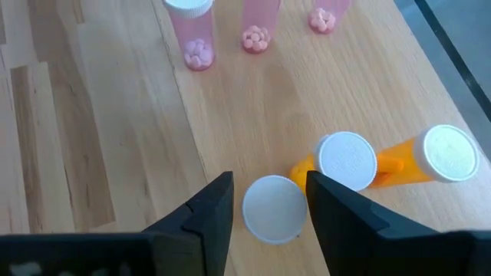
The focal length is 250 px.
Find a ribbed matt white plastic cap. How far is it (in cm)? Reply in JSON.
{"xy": [446, 152], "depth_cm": 11.1}
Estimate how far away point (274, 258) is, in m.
0.149
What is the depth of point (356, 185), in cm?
10.3
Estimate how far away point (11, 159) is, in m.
0.288
